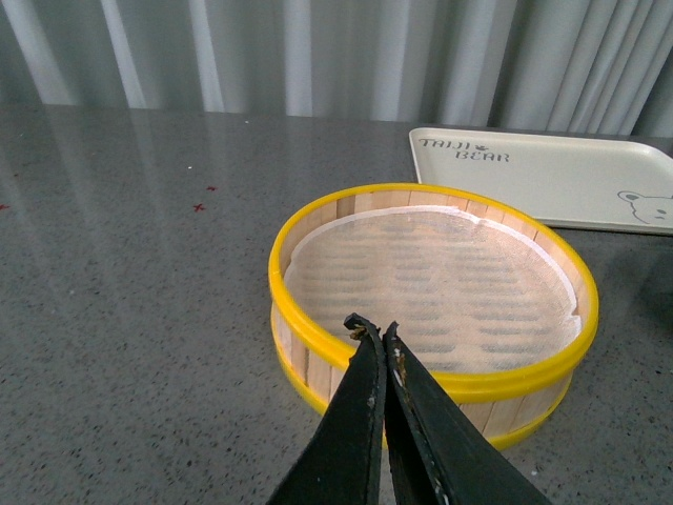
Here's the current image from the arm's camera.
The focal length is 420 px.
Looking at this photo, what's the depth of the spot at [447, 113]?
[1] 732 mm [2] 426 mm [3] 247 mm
1
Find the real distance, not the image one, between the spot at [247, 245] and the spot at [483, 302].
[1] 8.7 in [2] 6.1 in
1
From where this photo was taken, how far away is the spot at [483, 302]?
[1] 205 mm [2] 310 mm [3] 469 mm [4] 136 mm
2
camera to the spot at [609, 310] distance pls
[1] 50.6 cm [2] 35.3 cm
2
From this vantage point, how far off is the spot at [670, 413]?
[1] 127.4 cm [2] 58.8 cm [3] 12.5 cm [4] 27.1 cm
4
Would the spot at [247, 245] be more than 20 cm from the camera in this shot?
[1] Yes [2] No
1
